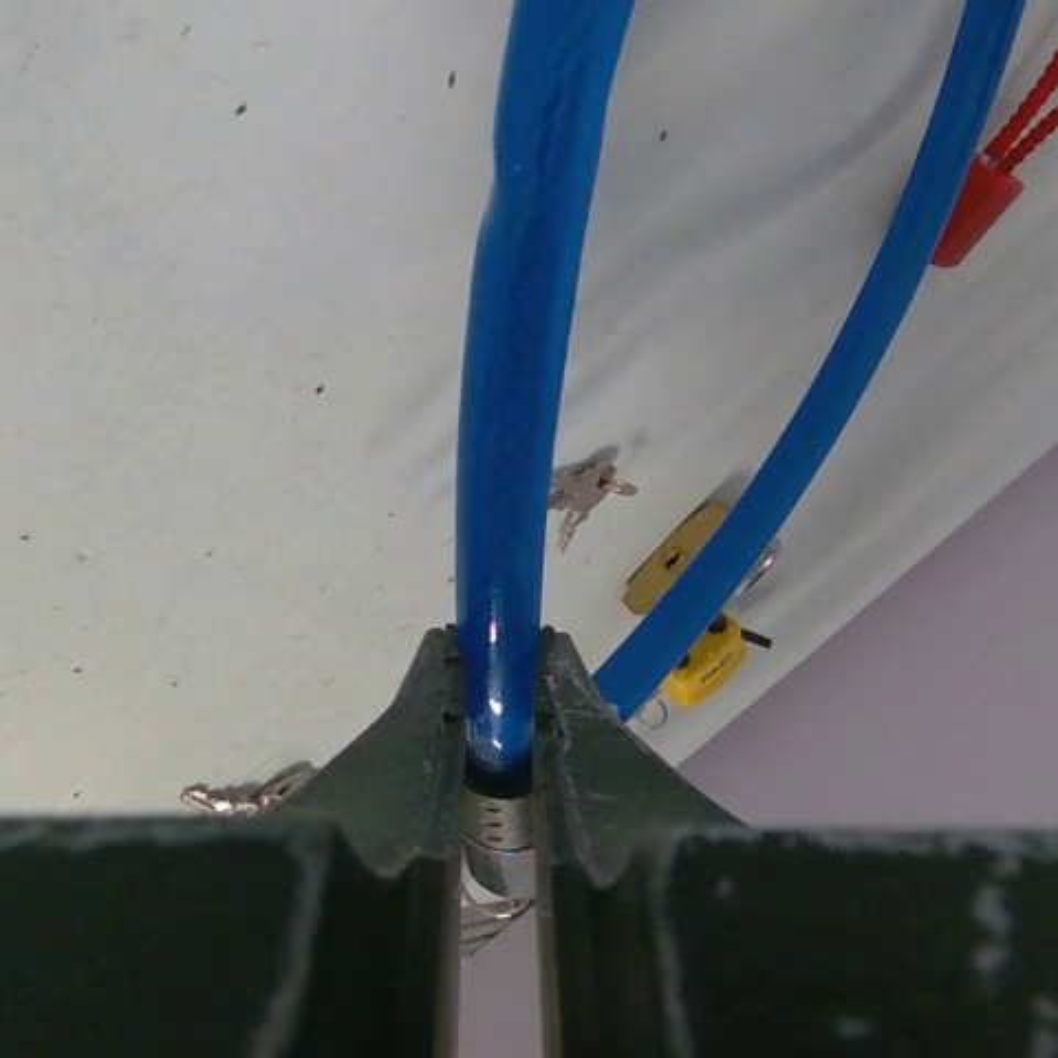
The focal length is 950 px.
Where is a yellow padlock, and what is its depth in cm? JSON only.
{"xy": [728, 649], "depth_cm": 48.0}
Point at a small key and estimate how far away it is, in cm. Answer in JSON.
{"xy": [591, 483], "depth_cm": 29.7}
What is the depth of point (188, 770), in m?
0.282
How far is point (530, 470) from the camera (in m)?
0.113
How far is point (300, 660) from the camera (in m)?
0.273
